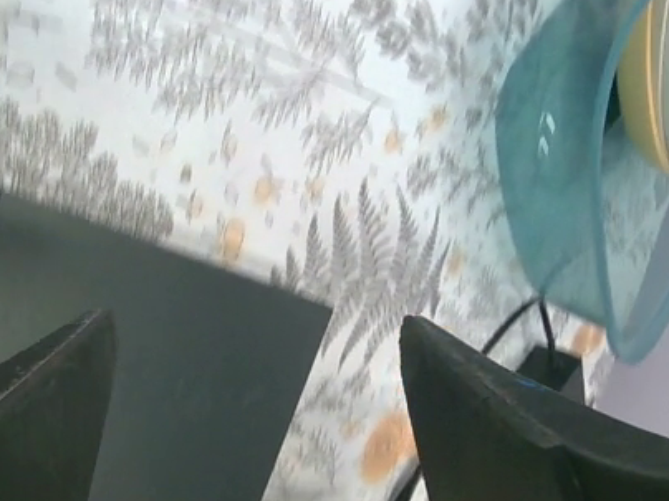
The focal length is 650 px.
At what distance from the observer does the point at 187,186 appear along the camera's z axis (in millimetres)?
249

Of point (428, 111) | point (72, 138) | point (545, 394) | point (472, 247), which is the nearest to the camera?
point (545, 394)

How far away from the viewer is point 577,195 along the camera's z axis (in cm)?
43.7

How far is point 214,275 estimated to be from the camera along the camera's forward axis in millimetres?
237

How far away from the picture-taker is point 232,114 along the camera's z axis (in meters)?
0.257

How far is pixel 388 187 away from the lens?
344 mm

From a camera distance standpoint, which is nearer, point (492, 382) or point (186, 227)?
point (492, 382)

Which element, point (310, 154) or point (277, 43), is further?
point (310, 154)

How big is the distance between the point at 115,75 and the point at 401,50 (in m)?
0.160

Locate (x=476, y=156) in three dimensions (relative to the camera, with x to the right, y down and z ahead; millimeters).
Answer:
(84, -57, 402)

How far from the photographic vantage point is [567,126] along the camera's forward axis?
467mm

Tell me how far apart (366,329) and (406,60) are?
0.468 feet

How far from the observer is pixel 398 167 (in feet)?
1.135

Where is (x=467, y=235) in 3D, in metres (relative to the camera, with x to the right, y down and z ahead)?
(0.082, -0.009, 0.416)

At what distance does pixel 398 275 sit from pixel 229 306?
5.67 inches

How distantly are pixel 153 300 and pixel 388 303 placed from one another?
176 millimetres

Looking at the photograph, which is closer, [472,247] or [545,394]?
[545,394]

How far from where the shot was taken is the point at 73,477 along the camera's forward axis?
0.114 m

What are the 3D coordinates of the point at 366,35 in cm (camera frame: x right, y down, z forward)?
(1.5, -10.0, 30.6)

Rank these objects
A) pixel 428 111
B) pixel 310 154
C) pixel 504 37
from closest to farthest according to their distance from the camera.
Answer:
pixel 310 154 < pixel 428 111 < pixel 504 37

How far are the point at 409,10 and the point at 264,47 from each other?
0.097 metres

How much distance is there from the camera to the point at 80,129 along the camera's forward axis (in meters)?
0.210

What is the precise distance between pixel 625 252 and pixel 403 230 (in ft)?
0.885
